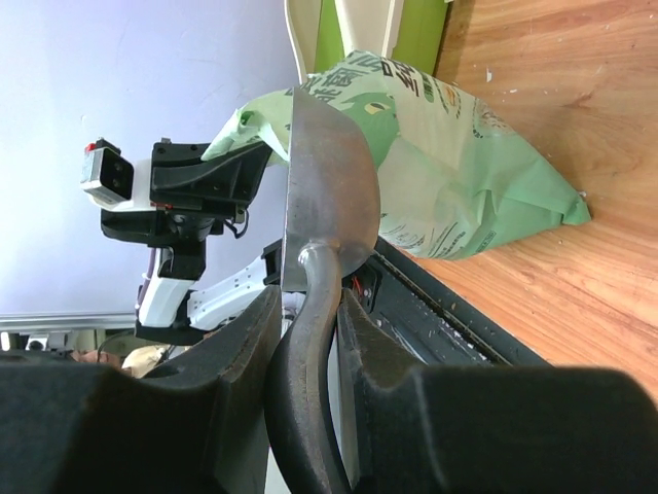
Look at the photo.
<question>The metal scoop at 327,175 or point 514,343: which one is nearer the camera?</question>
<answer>Going with the metal scoop at 327,175.</answer>
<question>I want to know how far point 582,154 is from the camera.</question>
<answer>Around 30.3 cm.</answer>
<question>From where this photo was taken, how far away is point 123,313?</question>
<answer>Around 92.1 cm.</answer>
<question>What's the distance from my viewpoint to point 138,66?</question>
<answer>About 76.0 cm.</answer>
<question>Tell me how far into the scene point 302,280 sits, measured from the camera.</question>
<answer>14.9 cm or so.</answer>
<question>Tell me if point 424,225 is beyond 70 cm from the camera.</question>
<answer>no</answer>
